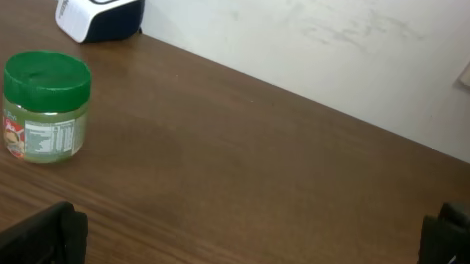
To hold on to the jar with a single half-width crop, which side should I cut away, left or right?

right

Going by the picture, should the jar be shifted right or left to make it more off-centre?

left

